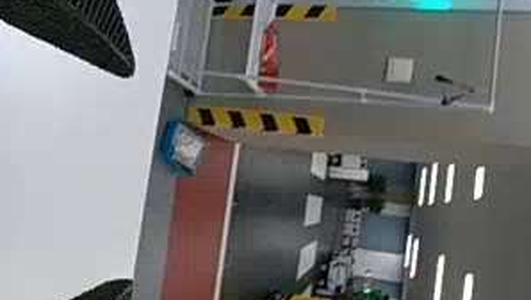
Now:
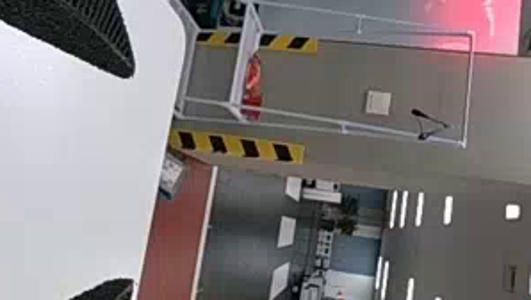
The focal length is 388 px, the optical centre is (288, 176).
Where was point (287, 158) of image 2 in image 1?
[307, 130]
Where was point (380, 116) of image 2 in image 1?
[402, 84]
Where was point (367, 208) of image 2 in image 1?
[396, 185]
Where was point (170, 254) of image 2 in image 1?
[195, 231]
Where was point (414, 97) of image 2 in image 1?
[438, 62]
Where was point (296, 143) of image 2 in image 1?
[316, 115]
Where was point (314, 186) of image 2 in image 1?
[340, 164]
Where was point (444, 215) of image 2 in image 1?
[475, 189]
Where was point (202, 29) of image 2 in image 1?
[217, 3]
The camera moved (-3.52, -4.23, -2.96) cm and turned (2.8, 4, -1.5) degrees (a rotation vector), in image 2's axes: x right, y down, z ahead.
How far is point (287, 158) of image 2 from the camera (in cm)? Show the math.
Match in image 1: (307, 130)
Lens distortion: small
Without the rotation = (307, 130) rotated by (-2.8, -4, 1.5) degrees = (281, 149)
Parallax in y = 149 − 158 = -9 px, too small to triangulate
Depth by eye ≈ 213.3 cm
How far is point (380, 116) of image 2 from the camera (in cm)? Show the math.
Match in image 1: (402, 84)
Lens distortion: small
Without the rotation = (402, 84) rotated by (-2.8, -4, 1.5) degrees = (374, 108)
Parallax in y = 108 − 116 = -8 px, too small to triangulate
Depth by eye ≈ 206.2 cm
